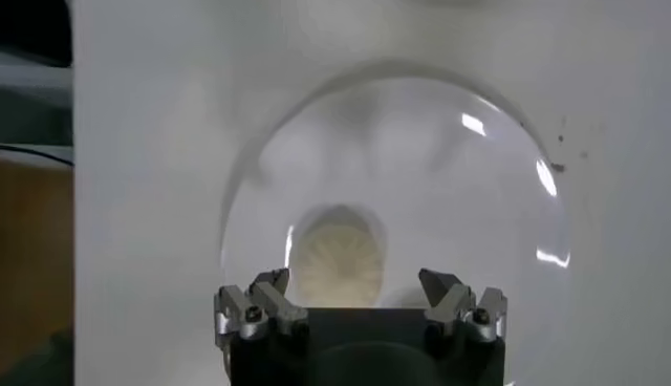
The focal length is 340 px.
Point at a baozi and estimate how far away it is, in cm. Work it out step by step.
Pixel: (338, 262)
Edges: (293, 265), (383, 265)
Span in pixels = 383 - 293 = 90 px
Physical span ≈ 8.2 cm
Depth = focal length · physical span / span in pixels = 340 · 8.2 / 90 = 31.0 cm
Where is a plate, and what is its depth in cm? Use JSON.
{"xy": [419, 157], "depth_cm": 31.2}
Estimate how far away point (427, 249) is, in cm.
32.4
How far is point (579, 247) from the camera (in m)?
0.348
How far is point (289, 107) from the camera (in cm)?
30.5
